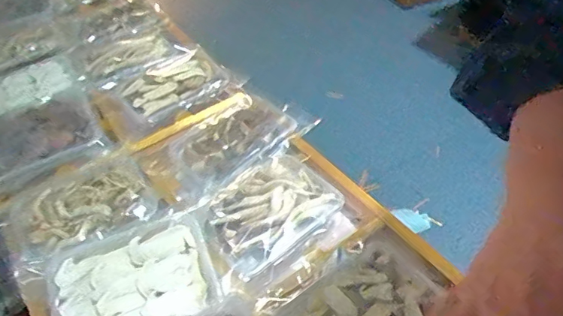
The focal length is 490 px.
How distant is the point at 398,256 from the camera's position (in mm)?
519

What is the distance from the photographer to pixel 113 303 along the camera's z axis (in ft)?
1.631

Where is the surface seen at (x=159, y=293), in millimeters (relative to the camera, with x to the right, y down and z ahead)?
(-124, 138, 498)

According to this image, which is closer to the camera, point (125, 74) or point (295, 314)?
point (295, 314)

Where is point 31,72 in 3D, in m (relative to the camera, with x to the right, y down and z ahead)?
(-0.432, -0.148, 0.847)

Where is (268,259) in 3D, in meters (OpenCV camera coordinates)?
(-0.014, 0.110, 0.536)

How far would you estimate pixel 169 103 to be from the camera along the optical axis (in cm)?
74.4

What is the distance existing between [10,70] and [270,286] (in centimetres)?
68.5

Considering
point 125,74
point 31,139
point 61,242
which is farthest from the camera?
point 125,74

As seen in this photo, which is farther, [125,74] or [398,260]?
[125,74]

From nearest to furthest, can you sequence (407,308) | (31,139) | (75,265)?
(407,308), (75,265), (31,139)

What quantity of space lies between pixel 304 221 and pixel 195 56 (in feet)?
1.211

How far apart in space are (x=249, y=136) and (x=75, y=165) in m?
0.244

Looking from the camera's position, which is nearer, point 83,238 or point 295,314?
point 295,314

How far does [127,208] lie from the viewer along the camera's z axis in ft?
1.993

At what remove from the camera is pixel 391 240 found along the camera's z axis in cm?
53.7

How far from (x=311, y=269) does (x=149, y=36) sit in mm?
546

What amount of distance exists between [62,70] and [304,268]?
550 mm

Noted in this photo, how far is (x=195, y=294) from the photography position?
1.653 feet

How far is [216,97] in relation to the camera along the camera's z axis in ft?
2.442

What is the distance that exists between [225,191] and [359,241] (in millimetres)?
172

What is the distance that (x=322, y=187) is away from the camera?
59.9cm

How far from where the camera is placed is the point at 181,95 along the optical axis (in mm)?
751
